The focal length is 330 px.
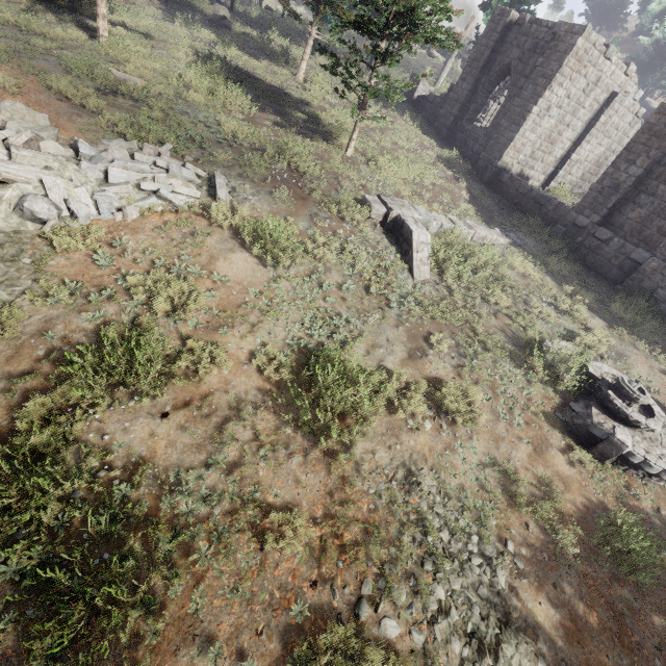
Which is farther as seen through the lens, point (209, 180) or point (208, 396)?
point (209, 180)

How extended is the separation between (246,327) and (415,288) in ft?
17.7

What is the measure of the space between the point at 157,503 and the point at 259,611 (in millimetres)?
1899

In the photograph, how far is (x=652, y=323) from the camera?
11.2 meters

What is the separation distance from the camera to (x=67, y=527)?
13.2 ft

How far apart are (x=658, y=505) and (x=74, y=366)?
10.9 metres

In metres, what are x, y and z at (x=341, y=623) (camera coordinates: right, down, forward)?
(0.11, 3.70, 4.23)

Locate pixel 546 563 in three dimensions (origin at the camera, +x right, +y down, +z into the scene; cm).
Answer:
(350, 377, 545)

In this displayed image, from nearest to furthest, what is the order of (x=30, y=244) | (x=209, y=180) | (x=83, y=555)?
1. (x=83, y=555)
2. (x=30, y=244)
3. (x=209, y=180)

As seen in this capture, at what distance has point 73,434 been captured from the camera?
4402 millimetres

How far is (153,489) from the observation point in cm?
459

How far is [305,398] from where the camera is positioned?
5.98m

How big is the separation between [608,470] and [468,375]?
332 centimetres

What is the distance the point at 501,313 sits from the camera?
9.88 m

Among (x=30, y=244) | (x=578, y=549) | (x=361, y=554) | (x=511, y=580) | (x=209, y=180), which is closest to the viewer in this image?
(x=361, y=554)

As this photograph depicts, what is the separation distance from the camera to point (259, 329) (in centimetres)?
679

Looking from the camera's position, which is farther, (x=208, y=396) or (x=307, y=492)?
(x=208, y=396)

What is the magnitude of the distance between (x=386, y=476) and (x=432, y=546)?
1.20 metres

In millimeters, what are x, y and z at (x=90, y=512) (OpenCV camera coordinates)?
(-2809, 2075, 3850)

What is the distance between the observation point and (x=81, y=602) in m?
3.40

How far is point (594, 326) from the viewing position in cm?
1107

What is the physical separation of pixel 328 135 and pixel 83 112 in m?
8.79

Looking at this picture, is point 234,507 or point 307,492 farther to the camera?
point 307,492
